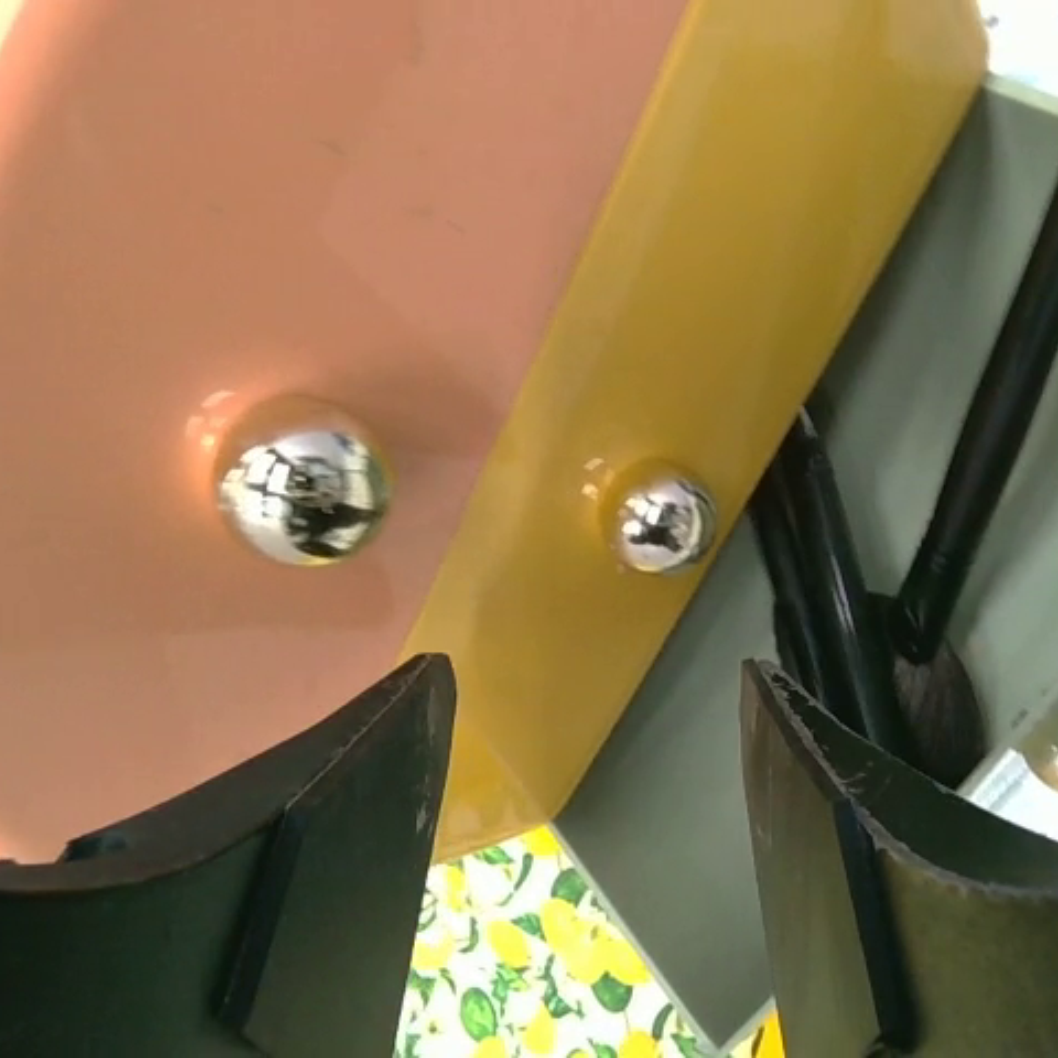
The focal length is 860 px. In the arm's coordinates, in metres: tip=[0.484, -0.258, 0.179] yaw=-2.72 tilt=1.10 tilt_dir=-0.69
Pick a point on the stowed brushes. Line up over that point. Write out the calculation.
Stowed brushes: pixel (1015, 364)
Going straight down, the gripper lands at: (896, 651)
Offset right in the image ≈ 0.048 m
Offset up in the image ≈ 0.063 m
Image right, in the arm's axes = (cos(yaw), sin(yaw)) = (cos(-2.72), sin(-2.72)) = (-0.912, -0.409)
Image up, in the arm's axes = (-sin(yaw), cos(yaw)) = (0.409, -0.912)
Move = offset right × image right + offset up × image up = 0.048 × (-0.912, -0.409) + 0.063 × (0.409, -0.912) = (-0.018, -0.077) m
Goal = tip + move = (0.484, -0.258) + (-0.018, -0.077) = (0.466, -0.335) m
Distance to move = √((-0.018)² + (-0.077)²) = 0.079 m
Lined up to begin with (within 0.02 m)? 0.079 ≥ 0.02, so no
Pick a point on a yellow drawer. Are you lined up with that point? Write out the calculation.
Yellow drawer: pixel (772, 254)
Going straight down, the gripper lands at: (896, 651)
Offset right in the image ≈ 0.022 m, after correcting for the viewing angle (in raw pixels, the point is left of the landing spot)
Offset up in the image ≈ 0.077 m
Image right, in the arm's axes = (cos(yaw), sin(yaw)) = (cos(-2.72), sin(-2.72)) = (-0.912, -0.409)
Image up, in the arm's axes = (-sin(yaw), cos(yaw)) = (0.409, -0.912)
Move = offset right × image right + offset up × image up = 0.022 × (-0.912, -0.409) + 0.077 × (0.409, -0.912) = (0.011, -0.079) m
Goal = tip + move = (0.484, -0.258) + (0.011, -0.079) = (0.495, -0.337) m
Distance to move = √(0.011² + (-0.079)²) = 0.080 m
Lined up (within 0.02 m)? 0.080 ≥ 0.02, so no
